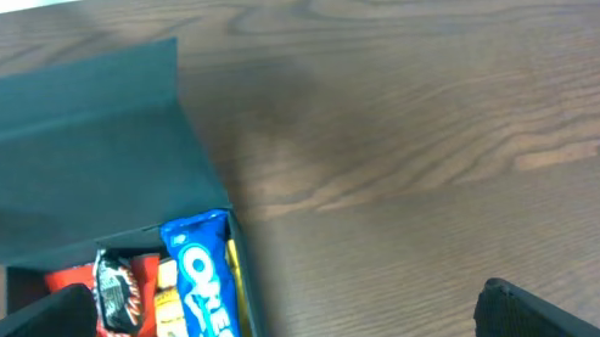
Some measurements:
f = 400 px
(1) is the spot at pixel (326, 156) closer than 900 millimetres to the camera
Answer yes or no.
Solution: yes
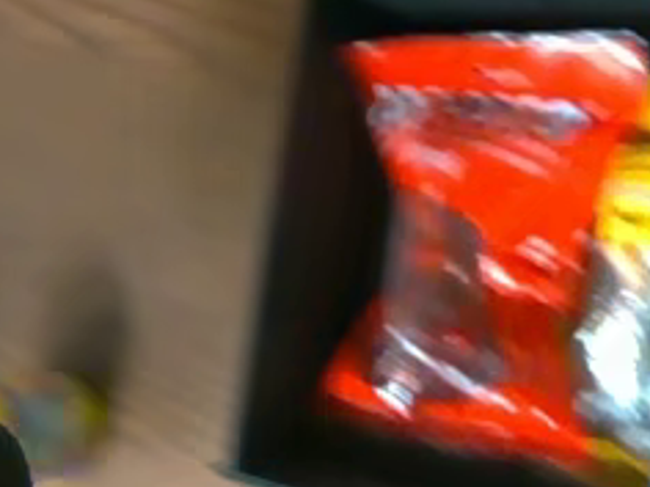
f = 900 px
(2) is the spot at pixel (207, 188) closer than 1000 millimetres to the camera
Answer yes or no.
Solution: yes
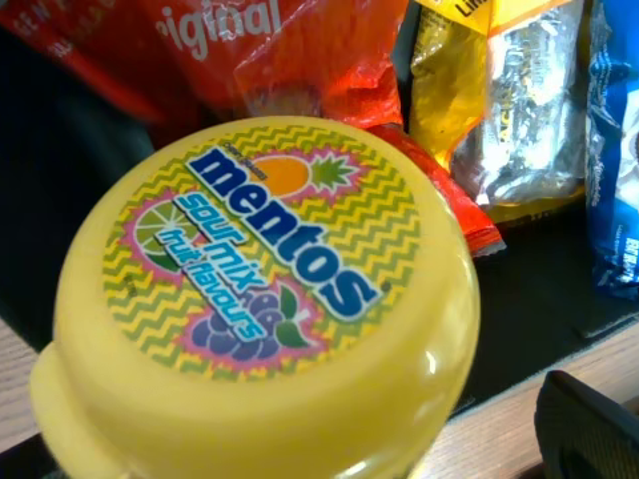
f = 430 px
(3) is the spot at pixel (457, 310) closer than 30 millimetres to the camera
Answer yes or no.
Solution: no
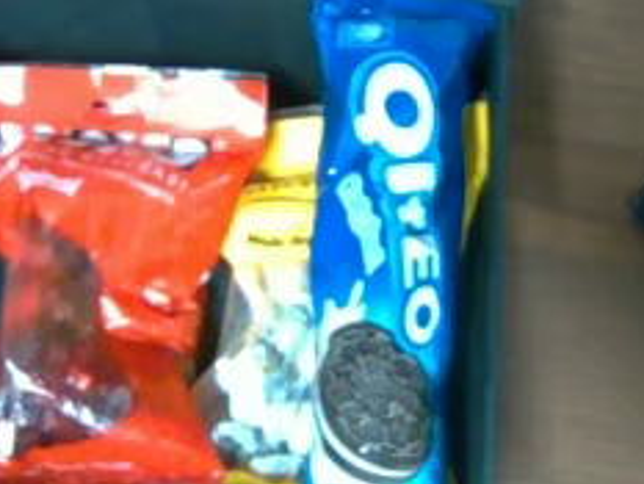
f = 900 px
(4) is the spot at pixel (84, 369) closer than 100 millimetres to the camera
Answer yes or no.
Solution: no
